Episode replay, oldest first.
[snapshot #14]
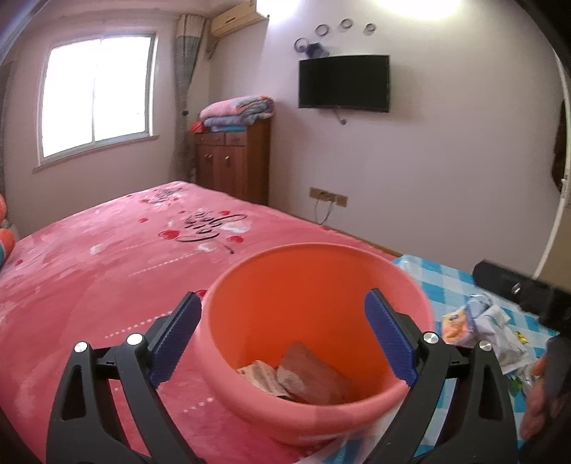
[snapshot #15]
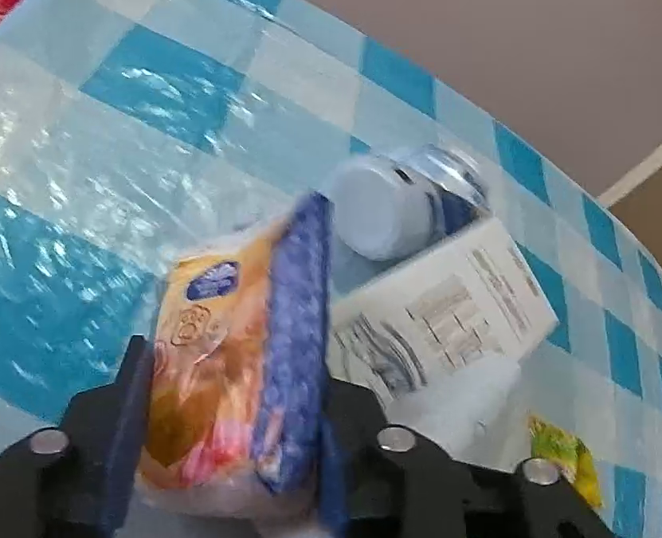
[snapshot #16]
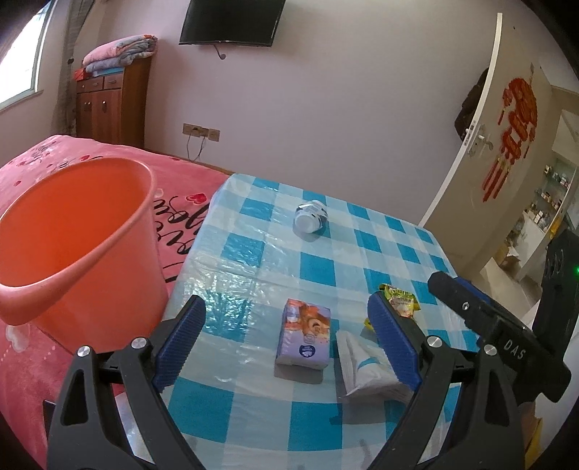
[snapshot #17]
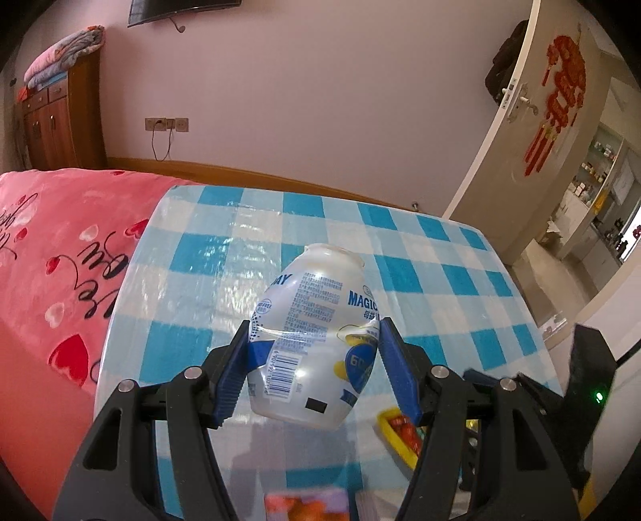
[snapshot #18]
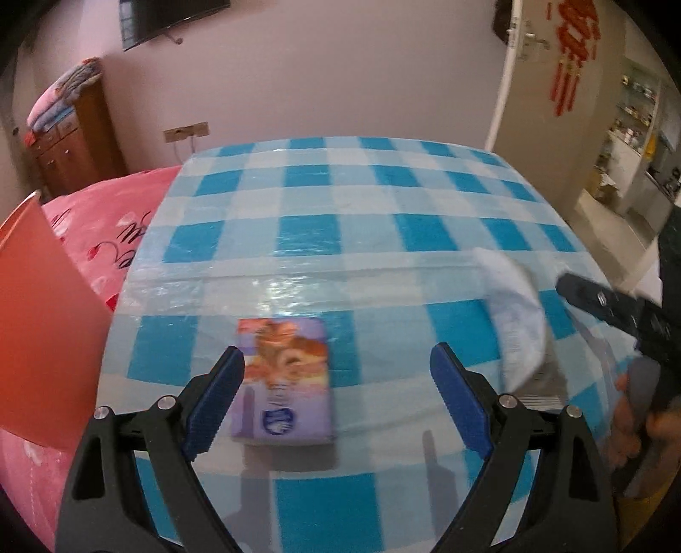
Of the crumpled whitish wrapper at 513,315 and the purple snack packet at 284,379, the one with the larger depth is the crumpled whitish wrapper.
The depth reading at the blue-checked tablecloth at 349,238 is 23.1 centimeters.
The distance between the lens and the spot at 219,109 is 114.3 centimeters.
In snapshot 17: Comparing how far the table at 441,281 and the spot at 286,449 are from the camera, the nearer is the spot at 286,449.
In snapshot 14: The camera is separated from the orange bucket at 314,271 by 24.4 centimeters.
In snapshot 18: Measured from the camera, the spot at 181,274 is 19.6 centimeters away.
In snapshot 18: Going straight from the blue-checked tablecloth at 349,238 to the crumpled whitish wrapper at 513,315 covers 15.3 centimeters.
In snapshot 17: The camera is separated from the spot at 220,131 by 117.4 centimeters.
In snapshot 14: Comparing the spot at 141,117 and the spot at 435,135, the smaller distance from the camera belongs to the spot at 435,135.
